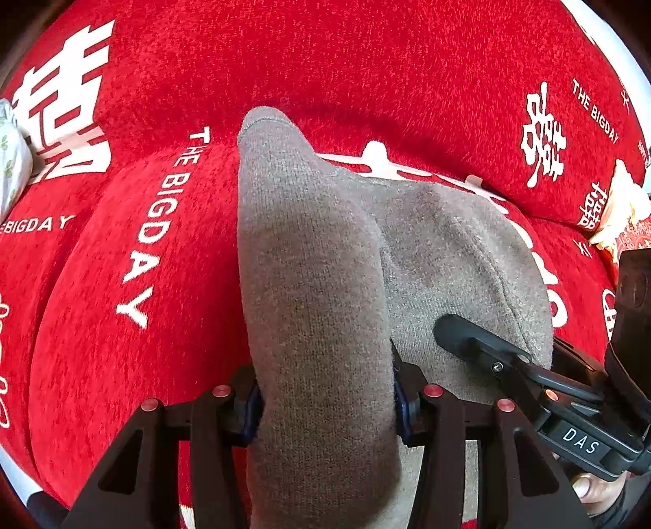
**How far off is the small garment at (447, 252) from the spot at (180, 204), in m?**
around 0.237 m

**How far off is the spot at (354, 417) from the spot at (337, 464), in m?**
around 0.018 m

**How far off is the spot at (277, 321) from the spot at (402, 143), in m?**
around 0.322 m

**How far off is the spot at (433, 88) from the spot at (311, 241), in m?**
around 0.288 m

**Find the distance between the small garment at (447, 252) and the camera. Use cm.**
around 13.9 cm

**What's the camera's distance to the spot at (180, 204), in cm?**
around 21.1 cm

